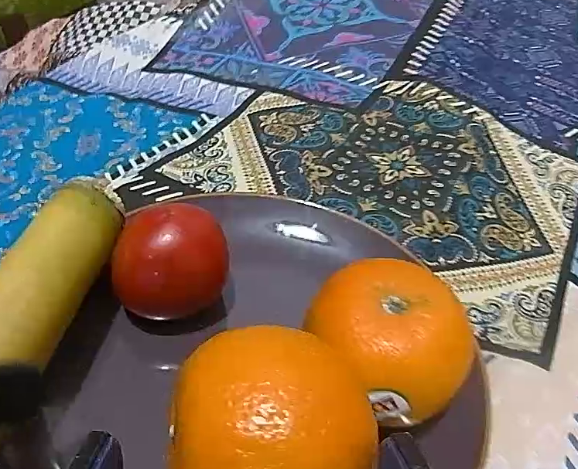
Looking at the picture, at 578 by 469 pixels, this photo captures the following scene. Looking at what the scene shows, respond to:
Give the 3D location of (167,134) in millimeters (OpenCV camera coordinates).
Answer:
(-80, -70, 312)

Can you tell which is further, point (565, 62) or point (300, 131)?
point (565, 62)

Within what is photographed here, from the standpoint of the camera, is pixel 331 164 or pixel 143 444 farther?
pixel 331 164

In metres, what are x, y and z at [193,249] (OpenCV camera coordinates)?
(-0.036, 0.005, 0.179)

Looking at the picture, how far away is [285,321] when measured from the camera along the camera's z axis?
0.654 ft

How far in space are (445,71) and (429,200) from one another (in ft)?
0.455

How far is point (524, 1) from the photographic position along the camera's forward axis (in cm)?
41.9

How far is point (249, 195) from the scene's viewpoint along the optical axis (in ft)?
0.785

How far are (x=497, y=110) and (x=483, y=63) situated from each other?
0.191 feet

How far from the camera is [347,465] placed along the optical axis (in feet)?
0.352

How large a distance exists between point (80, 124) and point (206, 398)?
28.7cm

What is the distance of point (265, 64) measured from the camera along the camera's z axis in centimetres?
36.9

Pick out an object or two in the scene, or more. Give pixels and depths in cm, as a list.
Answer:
- banana (29,293): 14.5 cm
- patchwork-cloth tabletop (424,162): 28.3 cm
- plate (277,247): 22.3 cm
- tomato (170,260): 17.5 cm

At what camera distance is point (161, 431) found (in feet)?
0.523

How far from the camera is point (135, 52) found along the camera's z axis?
0.406 meters

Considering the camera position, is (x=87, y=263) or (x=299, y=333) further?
(x=87, y=263)

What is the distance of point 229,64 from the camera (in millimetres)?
376

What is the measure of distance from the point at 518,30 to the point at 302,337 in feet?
1.309
